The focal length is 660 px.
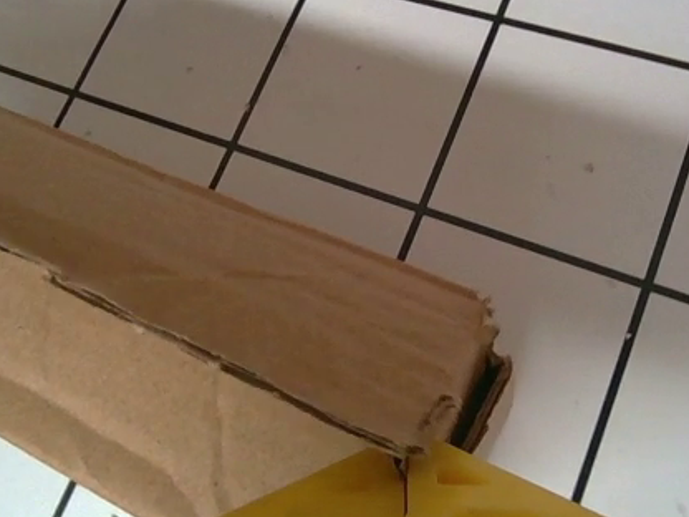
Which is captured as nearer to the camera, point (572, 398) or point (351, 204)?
point (572, 398)

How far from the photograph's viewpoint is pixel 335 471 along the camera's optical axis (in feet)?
0.270

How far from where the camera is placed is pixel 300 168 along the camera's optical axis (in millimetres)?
309

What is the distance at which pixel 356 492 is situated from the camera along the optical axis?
77mm

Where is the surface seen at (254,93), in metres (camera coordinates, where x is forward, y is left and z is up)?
(0.325, 0.044, 0.081)

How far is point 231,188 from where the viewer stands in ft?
1.033

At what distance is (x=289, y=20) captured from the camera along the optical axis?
331 millimetres

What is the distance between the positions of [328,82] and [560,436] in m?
0.191

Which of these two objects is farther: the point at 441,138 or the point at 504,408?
the point at 441,138

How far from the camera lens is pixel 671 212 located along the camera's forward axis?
26.1 centimetres

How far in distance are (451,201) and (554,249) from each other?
0.161 feet

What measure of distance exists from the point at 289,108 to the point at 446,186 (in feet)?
0.288

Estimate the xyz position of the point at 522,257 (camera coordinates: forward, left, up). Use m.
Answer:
(0.272, -0.075, 0.000)

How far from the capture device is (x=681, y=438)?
0.786ft

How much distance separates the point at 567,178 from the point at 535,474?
0.403ft

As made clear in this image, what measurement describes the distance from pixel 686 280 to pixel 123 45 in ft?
0.983

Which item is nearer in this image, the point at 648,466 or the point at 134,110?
the point at 648,466

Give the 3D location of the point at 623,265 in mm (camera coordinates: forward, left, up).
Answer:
(260, -115, -3)

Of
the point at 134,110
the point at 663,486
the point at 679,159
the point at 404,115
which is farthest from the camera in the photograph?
the point at 134,110

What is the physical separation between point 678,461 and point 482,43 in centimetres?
19.7

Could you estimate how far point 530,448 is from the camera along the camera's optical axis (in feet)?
0.830

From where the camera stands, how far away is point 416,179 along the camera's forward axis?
29.3 cm

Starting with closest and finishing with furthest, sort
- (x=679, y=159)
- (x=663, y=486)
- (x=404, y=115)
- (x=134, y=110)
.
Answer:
(x=663, y=486) → (x=679, y=159) → (x=404, y=115) → (x=134, y=110)
